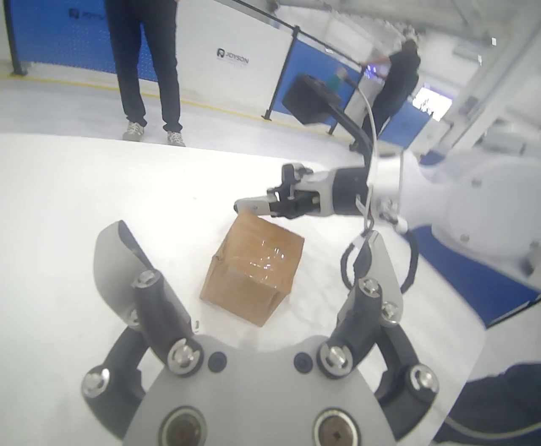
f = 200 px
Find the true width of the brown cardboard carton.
7.4 centimetres

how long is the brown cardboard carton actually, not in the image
10.7 centimetres

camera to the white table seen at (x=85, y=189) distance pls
27.5 centimetres

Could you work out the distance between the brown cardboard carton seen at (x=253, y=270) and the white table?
27.6 centimetres

